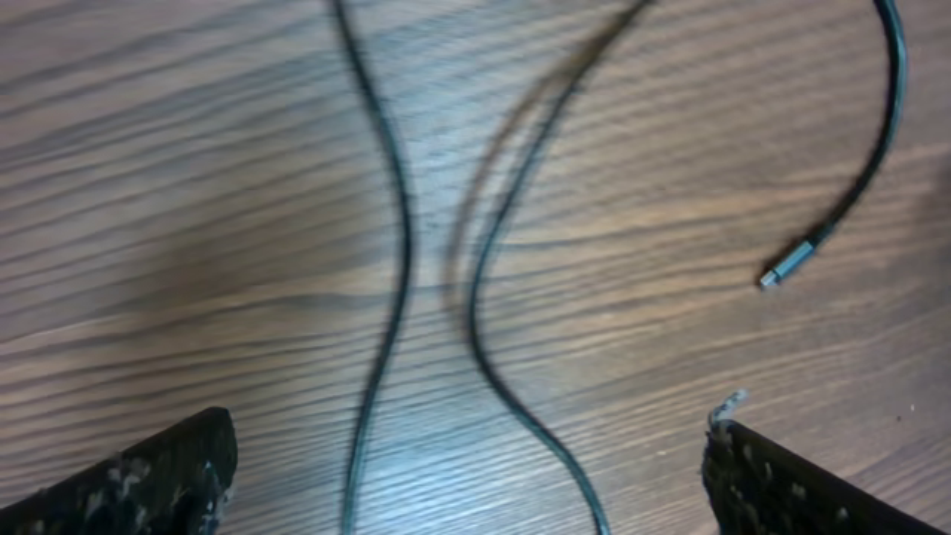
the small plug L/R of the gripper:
right
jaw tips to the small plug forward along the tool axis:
134 millimeters
